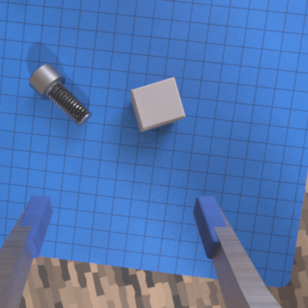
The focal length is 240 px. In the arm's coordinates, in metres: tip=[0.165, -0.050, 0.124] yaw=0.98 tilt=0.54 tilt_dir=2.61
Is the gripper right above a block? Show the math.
Block: pixel (157, 104)
Spot straight below the gripper: (127, 169)
Offset right in the picture ~ 0.025 m
Offset up in the picture ~ 0.061 m
Picture right, in the arm's axes = (cos(yaw), sin(yaw)) = (cos(0.98), sin(0.98)) = (0.557, 0.830)
Picture up, in the arm's axes = (-sin(yaw), cos(yaw)) = (-0.830, 0.557)
Move = offset right * picture right + offset up * picture up = 0.025 * (0.557, 0.830) + 0.061 * (-0.830, 0.557) = (-0.037, 0.055) m
Target = tip + move = (0.165, -0.050) + (-0.037, 0.055) = (0.128, 0.005) m
Distance to move = sqrt((-0.037)**2 + 0.055**2) = 0.066 m
Lined up (within 0.02 m)? 0.066 >= 0.02, so no
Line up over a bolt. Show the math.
Bolt: pixel (54, 89)
Spot straight below the gripper: (127, 169)
Offset right in the picture ~ -0.071 m
Offset up in the picture ~ 0.079 m
Picture right, in the arm's axes = (cos(yaw), sin(yaw)) = (cos(0.98), sin(0.98)) = (0.557, 0.830)
Picture up, in the arm's axes = (-sin(yaw), cos(yaw)) = (-0.830, 0.557)
Move = offset right * picture right + offset up * picture up = -0.071 * (0.557, 0.830) + 0.079 * (-0.830, 0.557) = (-0.105, -0.015) m
Target = tip + move = (0.165, -0.050) + (-0.105, -0.015) = (0.060, -0.065) m
Distance to move = sqrt((-0.105)**2 + (-0.015)**2) = 0.106 m
Lined up before moving (within 0.02 m)? 0.106 >= 0.02, so no
